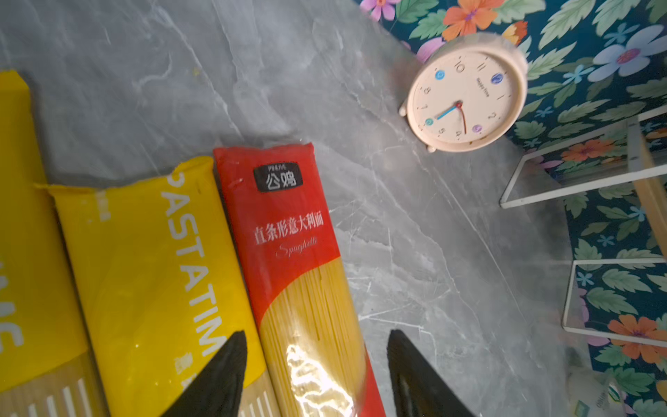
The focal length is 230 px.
Checking alignment with the outer yellow packet seen at column 163, row 294: does the arm go left or right?
Answer: Left
What forward advance puts the fingertips level with the outer yellow packet seen at column 163, row 294 (centimetres)?
Answer: 4.4 cm
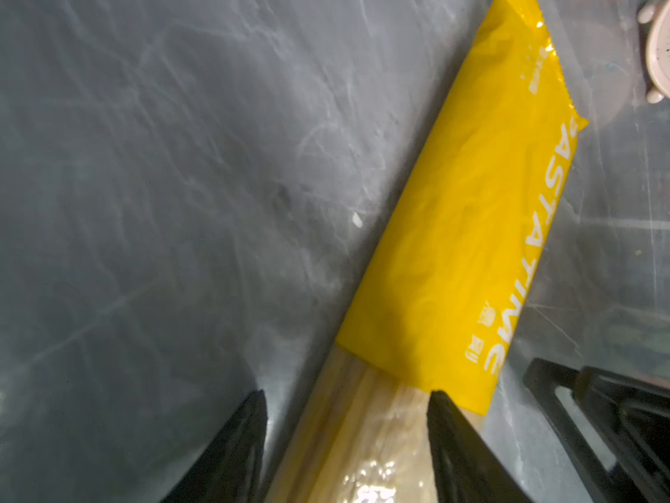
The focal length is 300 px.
Checking alignment with the outer yellow packet seen at column 431, row 319: does the arm go left or right?
Answer: Right
What forward advance puts the fingertips level with the outer yellow packet seen at column 431, row 319 (centimetres)?
Answer: 2.2 cm
